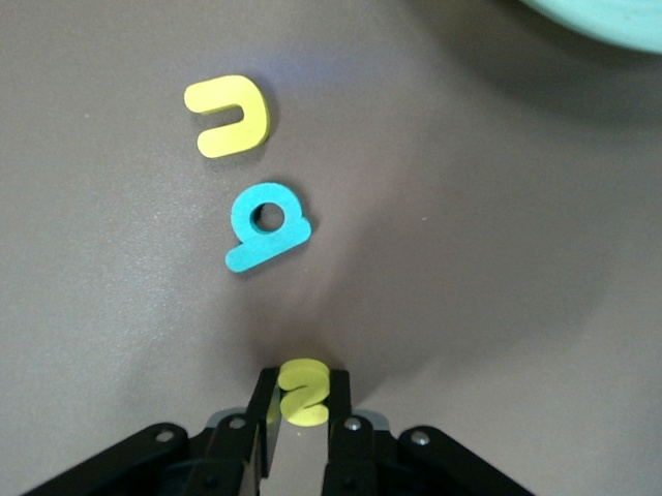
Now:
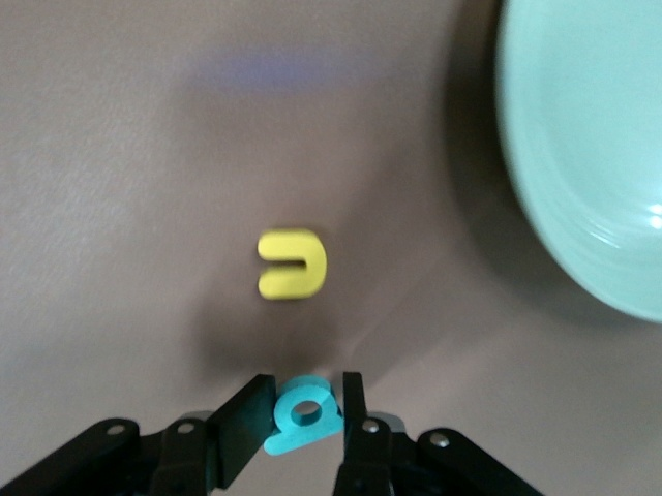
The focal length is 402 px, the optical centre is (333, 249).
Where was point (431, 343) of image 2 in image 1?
[430, 190]
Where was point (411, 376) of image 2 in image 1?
[417, 238]
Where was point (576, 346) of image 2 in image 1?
[633, 160]
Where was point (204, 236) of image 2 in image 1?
[138, 114]
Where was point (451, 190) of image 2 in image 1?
out of view
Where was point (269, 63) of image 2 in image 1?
out of view
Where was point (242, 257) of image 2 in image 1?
[183, 129]
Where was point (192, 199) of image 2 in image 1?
[116, 76]
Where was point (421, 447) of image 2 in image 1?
on the gripper
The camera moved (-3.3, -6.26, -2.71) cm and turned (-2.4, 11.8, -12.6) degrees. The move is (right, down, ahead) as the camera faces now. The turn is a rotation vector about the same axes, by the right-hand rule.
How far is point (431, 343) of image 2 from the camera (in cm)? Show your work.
Same point in image 1: (430, 190)
Lens distortion: small
Corrected for the turn = (430, 190) rotated by (2.4, -11.8, 12.6) degrees = (358, 188)
Disparity in y = 188 - 343 = -155 px
Pixels from centre = 188 - 249 = -61 px
Depth = (focal length * move down - pixels from centre * move ahead) / disparity = (402 * (-6.26) - (-61) * (-2.71)) / (-155) = (-2516.52 - 165.31) / (-155) = -2681.83 / (-155) = 17.3 cm
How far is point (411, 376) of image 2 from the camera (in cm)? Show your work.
Same point in image 1: (417, 238)
Lens distortion: small
Corrected for the turn = (417, 238) rotated by (2.4, -11.8, 12.6) degrees = (336, 231)
Disparity in y = 231 - 376 = -145 px
Pixels from centre = 231 - 249 = -18 px
Depth = (focal length * move down - pixels from centre * move ahead) / disparity = (402 * (-6.26) - (-18) * (-2.71)) / (-145) = (-2516.52 - 48.78) / (-145) = -2565.3 / (-145) = 17.7 cm
